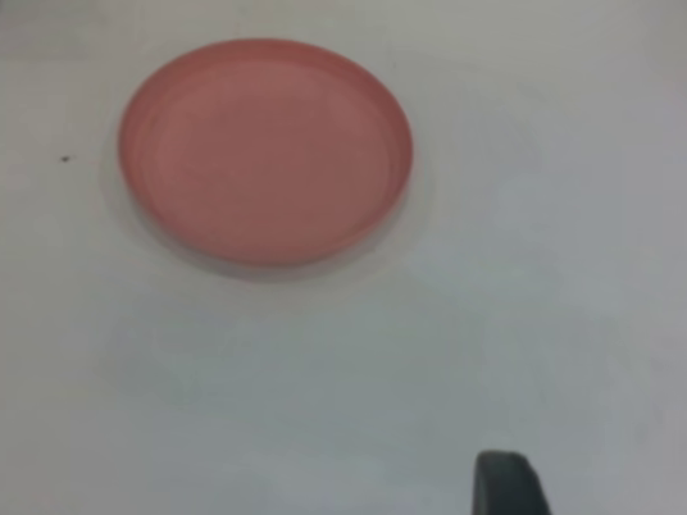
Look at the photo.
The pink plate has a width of 20.4 cm.
